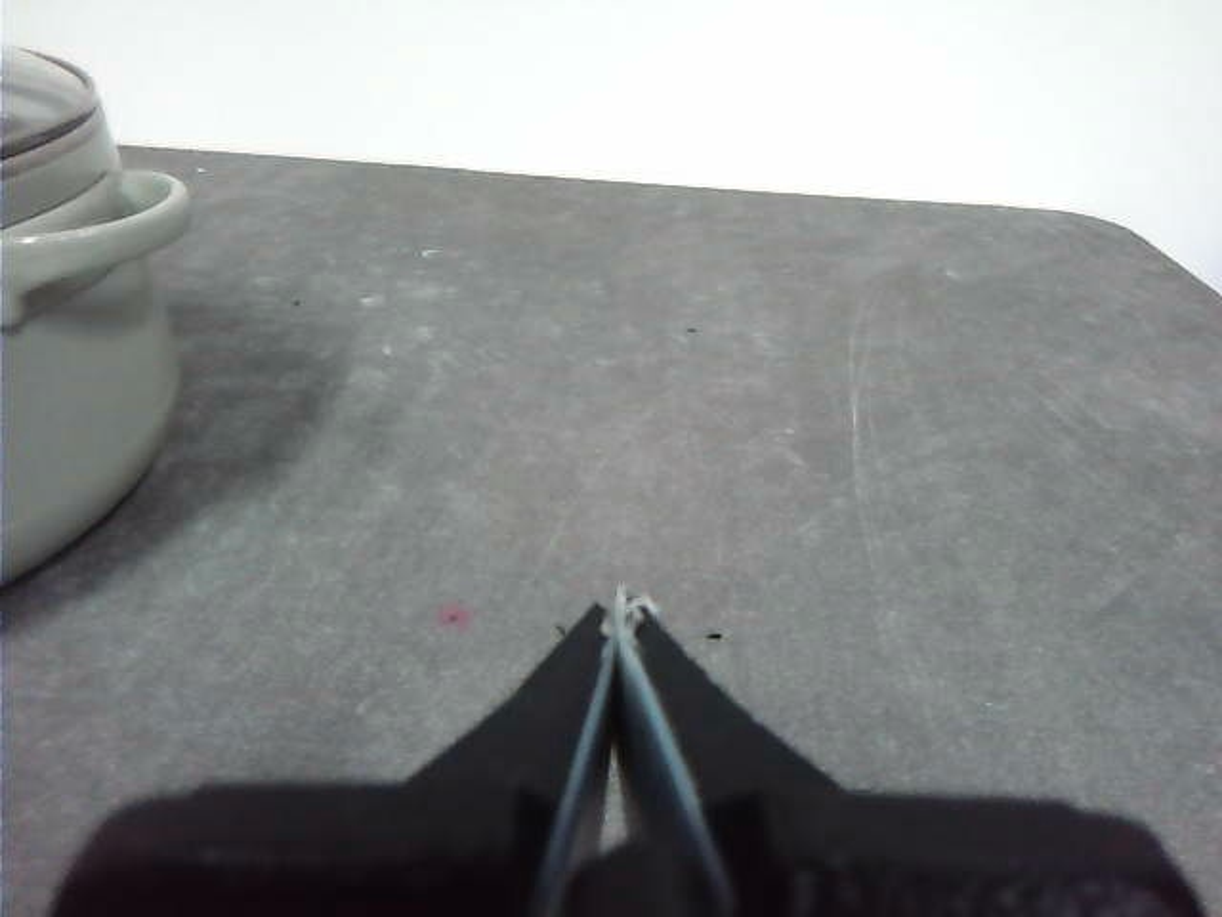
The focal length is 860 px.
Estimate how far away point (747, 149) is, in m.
0.698
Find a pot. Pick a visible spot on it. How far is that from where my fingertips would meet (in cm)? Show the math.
Where the fingertips would meet: at (625, 622), depth ≈ 13.4 cm
Pot: at (67, 344), depth ≈ 26.0 cm
Forward = object depth - fingertip depth = 26.0 - 13.4 = 12.6 cm
Right of the fingertips ≈ -16.8 cm
Down from the fingertips ≈ -5.9 cm
Distance = √(forward² + right² + down²) = √(12.6² + (-16.8)² + (-5.9)²) = 21.8 cm
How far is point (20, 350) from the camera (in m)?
0.247
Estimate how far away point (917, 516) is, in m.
0.358
